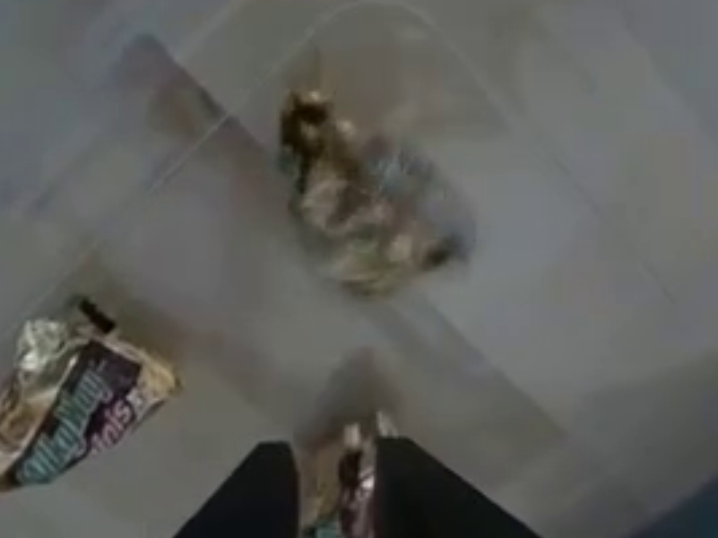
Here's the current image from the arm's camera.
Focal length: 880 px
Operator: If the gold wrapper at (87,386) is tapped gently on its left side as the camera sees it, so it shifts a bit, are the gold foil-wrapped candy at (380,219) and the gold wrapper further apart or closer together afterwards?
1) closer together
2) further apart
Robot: 1)
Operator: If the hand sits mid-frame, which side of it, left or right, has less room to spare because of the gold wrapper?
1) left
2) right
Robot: 1)
